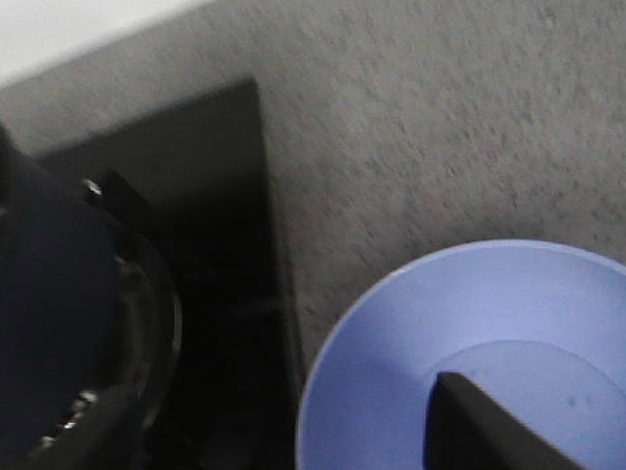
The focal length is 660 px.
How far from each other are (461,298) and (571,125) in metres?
0.126

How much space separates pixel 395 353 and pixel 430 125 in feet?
0.489

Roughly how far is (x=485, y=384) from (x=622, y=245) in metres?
0.092

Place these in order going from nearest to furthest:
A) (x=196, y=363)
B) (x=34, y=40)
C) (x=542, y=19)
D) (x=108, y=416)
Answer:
(x=108, y=416) < (x=196, y=363) < (x=542, y=19) < (x=34, y=40)

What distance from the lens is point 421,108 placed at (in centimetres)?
38.6

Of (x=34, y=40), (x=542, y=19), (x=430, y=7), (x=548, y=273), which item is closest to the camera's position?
(x=548, y=273)

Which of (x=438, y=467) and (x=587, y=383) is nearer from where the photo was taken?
(x=438, y=467)

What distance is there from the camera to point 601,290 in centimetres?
25.2

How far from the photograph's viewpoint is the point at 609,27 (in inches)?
14.51

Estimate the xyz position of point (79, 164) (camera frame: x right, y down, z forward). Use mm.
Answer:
(-165, -50, 460)

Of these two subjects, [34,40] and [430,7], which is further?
[34,40]

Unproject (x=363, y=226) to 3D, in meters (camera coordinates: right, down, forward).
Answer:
(0.028, -0.005, 0.362)

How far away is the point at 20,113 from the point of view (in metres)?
0.519

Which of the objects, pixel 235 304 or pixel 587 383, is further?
pixel 235 304

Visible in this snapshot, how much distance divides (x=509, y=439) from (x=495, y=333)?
216 millimetres

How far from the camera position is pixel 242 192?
39.9cm

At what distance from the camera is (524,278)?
27.1 centimetres

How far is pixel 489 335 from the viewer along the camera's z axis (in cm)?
29.8

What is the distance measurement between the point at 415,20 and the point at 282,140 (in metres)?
0.112

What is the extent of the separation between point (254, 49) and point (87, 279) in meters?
0.231

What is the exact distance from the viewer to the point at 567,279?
0.852 ft

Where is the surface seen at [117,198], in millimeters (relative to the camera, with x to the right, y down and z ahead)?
(-111, -21, 370)

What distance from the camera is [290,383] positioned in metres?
0.331
